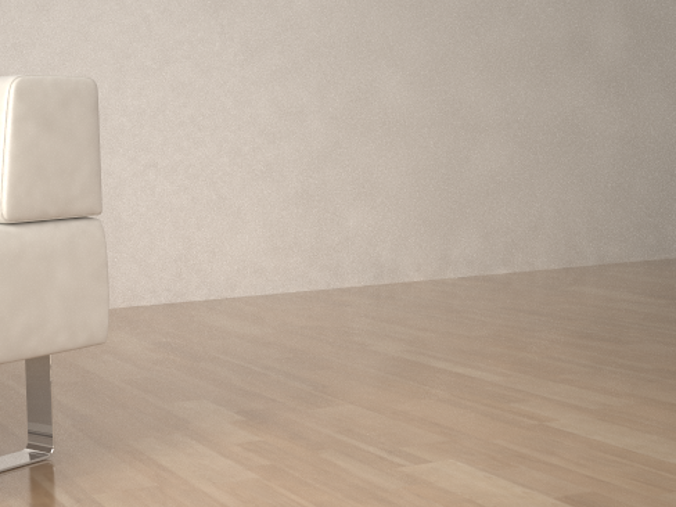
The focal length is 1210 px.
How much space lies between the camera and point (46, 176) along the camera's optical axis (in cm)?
164

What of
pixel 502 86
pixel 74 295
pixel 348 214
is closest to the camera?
pixel 74 295

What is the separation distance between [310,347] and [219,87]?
1182 mm

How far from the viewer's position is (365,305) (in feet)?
11.6

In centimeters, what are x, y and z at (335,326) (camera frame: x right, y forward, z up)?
(-1, 315, -18)

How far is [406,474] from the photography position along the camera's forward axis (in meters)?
1.75

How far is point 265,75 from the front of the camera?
3.79 meters

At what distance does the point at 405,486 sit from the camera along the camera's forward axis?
1.69 metres

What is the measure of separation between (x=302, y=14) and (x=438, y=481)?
2.40m

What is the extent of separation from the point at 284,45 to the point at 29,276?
2311 millimetres

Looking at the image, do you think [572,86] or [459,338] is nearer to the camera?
[459,338]

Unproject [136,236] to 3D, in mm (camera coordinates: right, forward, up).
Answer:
(-607, 3617, 52)

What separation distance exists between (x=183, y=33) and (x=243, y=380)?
1537 mm

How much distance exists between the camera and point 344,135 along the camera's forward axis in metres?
3.94

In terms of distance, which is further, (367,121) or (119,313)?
(367,121)

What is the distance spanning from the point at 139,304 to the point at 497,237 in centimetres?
132

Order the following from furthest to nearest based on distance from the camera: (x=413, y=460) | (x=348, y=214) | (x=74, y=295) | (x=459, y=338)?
1. (x=348, y=214)
2. (x=459, y=338)
3. (x=413, y=460)
4. (x=74, y=295)

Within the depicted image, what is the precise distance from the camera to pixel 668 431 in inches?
77.9

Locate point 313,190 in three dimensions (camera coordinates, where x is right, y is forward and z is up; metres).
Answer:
(-0.08, 3.90, 0.20)

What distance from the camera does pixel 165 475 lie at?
1.75 metres

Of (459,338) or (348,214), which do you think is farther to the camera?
(348,214)

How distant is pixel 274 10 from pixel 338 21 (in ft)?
0.76

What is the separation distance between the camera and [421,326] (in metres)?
3.12
